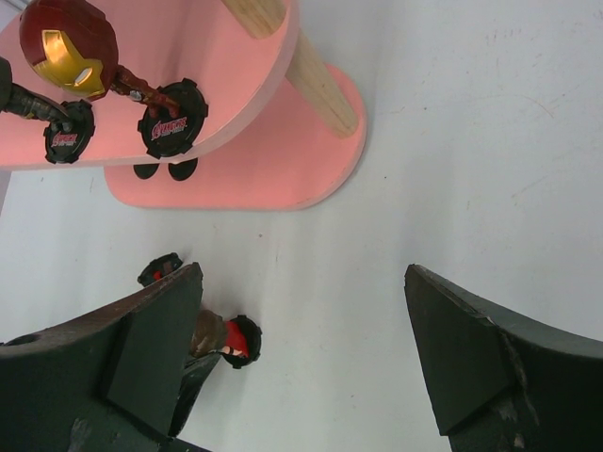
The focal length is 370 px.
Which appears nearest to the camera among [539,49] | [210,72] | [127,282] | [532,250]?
[210,72]

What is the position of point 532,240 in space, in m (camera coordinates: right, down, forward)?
(0.199, 0.011, 0.321)

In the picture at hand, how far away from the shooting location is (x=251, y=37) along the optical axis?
0.794ft

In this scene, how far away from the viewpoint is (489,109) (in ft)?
1.17

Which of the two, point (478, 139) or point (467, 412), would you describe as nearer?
point (467, 412)

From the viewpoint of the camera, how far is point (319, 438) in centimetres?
36.4

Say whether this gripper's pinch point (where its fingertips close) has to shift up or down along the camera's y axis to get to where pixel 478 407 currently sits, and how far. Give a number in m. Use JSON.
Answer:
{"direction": "down", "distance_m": 0.025}

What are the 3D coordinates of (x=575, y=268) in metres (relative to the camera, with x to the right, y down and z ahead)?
(0.225, 0.034, 0.304)

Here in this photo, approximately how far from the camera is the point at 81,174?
608mm

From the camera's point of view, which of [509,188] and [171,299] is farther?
[509,188]

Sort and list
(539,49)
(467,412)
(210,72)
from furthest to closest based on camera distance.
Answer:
(539,49)
(210,72)
(467,412)

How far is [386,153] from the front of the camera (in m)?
0.39

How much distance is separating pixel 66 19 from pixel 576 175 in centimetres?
38.4

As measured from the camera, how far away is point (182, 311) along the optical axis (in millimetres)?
124

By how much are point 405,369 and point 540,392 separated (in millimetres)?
304

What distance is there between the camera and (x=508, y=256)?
326 mm

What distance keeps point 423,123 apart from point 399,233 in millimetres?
118

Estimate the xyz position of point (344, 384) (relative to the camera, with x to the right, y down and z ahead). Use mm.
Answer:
(38, 155, 364)

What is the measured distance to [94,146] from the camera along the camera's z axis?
0.29 meters

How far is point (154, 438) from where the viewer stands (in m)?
0.10

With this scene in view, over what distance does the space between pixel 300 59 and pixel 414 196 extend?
18.0 centimetres

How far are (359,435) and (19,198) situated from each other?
27.91 inches

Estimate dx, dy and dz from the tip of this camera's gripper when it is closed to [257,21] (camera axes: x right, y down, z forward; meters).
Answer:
(-0.029, -0.146, 0.078)

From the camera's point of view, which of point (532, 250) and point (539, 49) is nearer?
point (532, 250)

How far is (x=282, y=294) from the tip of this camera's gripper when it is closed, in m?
0.27

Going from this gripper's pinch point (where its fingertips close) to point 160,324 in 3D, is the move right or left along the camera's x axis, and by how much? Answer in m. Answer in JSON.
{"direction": "left", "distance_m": 0.041}

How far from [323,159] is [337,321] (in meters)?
0.17
